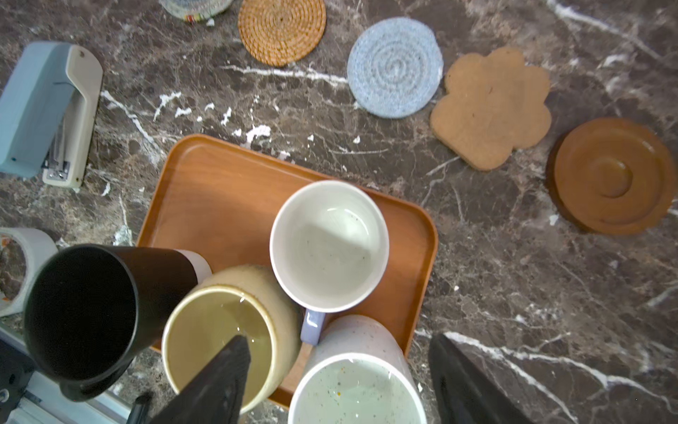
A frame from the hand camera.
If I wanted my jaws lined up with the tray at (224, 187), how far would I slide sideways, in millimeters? 124 millimeters left
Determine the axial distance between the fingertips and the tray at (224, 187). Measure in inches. 7.6 inches
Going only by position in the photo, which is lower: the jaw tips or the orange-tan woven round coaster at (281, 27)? the jaw tips
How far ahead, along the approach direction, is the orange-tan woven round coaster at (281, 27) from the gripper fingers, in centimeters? 28.1 centimeters
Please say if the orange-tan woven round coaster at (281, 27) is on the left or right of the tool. left
